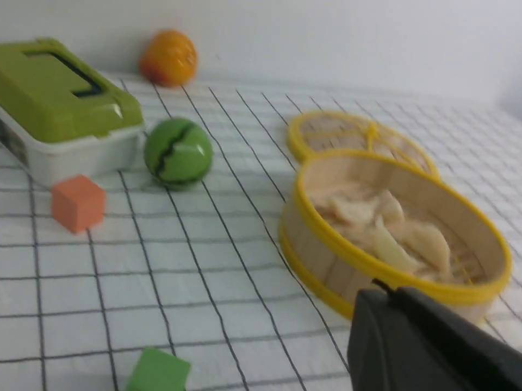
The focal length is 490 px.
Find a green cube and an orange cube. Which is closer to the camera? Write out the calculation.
Green cube: at (160, 373), depth ≈ 31.7 cm
Orange cube: at (78, 207), depth ≈ 42.8 cm
Depths: 31.7 < 42.8
Closer: green cube
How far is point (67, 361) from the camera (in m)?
0.347
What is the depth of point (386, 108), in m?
0.896
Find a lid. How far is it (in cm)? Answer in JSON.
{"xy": [322, 131], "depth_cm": 68.2}
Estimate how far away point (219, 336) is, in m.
0.397
